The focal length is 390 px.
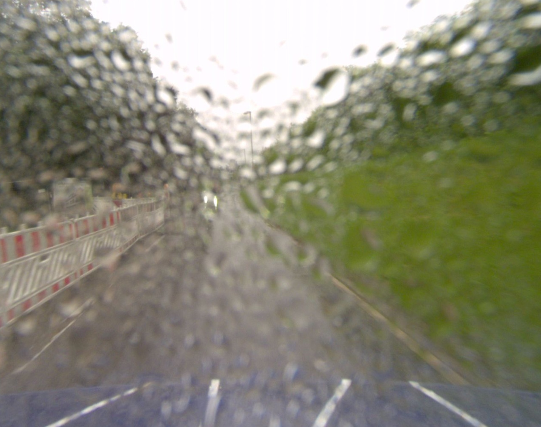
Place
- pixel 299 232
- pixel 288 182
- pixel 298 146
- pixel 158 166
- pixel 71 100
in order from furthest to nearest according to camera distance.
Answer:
pixel 158 166 → pixel 298 146 → pixel 288 182 → pixel 71 100 → pixel 299 232

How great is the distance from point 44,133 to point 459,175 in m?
15.5

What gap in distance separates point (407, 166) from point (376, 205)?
1.60 metres

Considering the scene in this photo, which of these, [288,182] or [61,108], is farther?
[288,182]

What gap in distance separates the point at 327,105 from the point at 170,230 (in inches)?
449

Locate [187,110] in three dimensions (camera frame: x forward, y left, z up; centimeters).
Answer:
(4369, 993, 1203)

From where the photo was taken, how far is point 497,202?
5563 mm

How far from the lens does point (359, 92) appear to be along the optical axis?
624 inches

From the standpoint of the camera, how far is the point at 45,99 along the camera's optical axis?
46.6 ft

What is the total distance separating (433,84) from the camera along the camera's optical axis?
1088 cm

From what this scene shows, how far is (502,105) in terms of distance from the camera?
8.80 m

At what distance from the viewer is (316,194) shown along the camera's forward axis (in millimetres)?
14251

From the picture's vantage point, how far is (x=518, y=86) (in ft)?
26.7

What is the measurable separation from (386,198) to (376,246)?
219 cm

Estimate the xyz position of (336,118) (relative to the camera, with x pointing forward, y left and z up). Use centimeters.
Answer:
(1899, -302, 460)

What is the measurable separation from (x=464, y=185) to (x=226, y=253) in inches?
198

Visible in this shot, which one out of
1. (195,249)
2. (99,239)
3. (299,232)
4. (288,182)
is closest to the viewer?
(99,239)

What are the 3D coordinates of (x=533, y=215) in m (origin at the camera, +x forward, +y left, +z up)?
(4.91, -2.92, 0.00)

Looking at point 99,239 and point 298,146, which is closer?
point 99,239

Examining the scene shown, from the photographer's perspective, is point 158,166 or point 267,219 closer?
point 267,219

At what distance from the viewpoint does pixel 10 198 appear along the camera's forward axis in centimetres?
1742

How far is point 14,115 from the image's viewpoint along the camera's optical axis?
1479cm

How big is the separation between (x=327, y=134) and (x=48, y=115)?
13890mm
